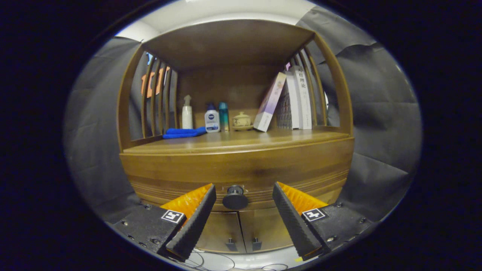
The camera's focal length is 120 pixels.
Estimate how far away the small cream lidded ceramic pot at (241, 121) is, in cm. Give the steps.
True size ≈ 7.2 cm
Edges: (232, 123), (251, 119)
Apparent size = √((251 − 232)² + (123 − 119)²) = 19 px
Depth = focal length × true size ÷ apparent size = 120 × 7.2 ÷ 19 = 45.5 cm
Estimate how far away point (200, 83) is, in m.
0.479
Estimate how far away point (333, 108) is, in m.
0.686
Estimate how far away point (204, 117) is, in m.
0.508
